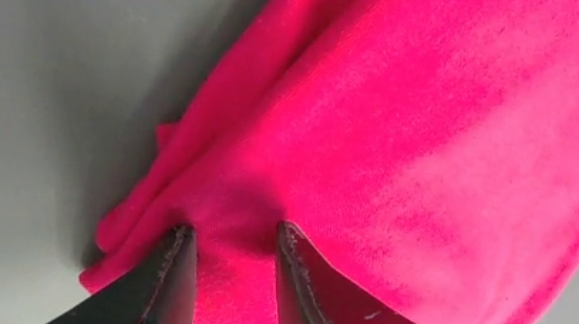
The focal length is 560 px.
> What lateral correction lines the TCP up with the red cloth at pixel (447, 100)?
Right: 0.061 metres.
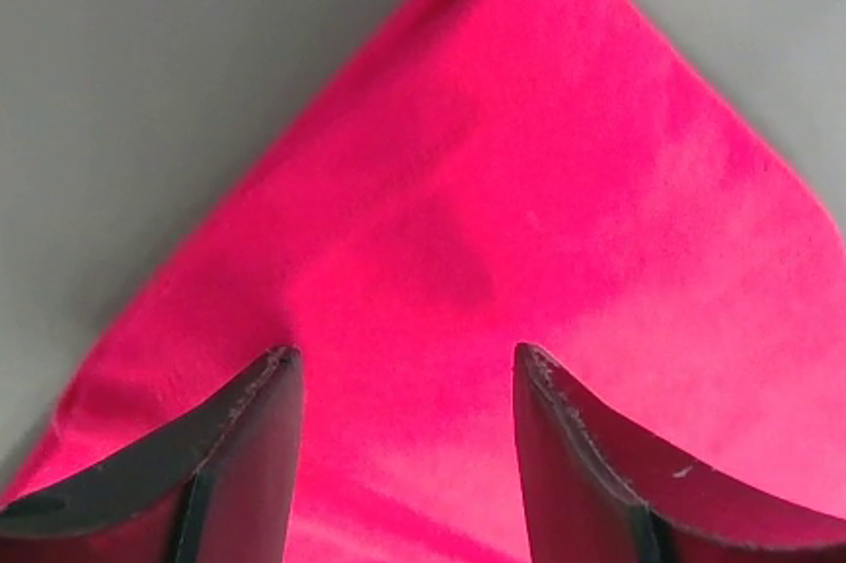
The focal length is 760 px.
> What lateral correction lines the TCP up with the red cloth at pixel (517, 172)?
Right: 0.021 metres.
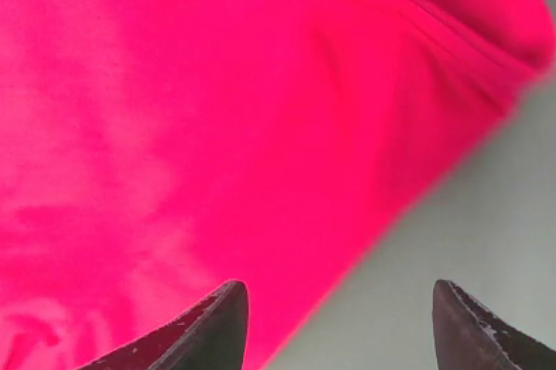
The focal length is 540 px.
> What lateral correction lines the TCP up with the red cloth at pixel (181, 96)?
Left: 0.064 metres.
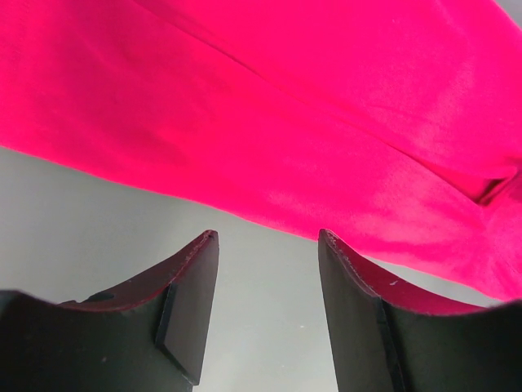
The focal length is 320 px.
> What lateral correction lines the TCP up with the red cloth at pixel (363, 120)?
Right: 0.070 metres.
